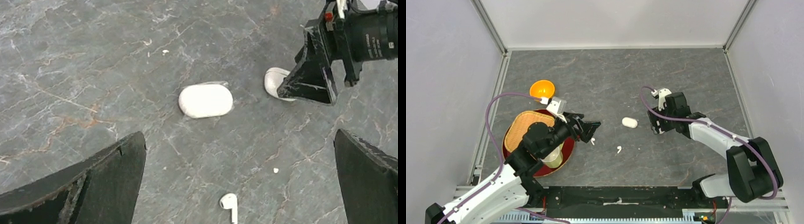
left/right shift for the earbud near (x=231, y=209) (mm; use signs: + is right)	-12
axial distance tip to the earbud near (x=231, y=209) (mm)	60
